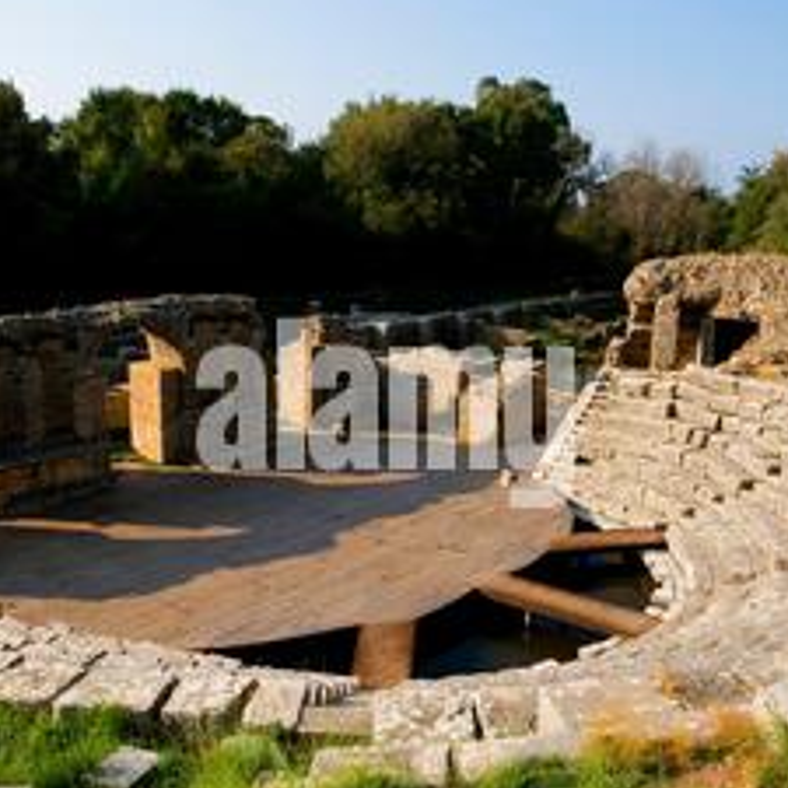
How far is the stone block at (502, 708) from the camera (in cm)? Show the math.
Edge pixels: (475, 708), (536, 708)
Physical span ≈ 33.2 cm
Span in pixels = 536 - 475 = 61 px
Focal length ≈ 1030 px
Depth = focal length · physical span / span in pixels = 1030 · 33.2 / 61 = 560.6 cm
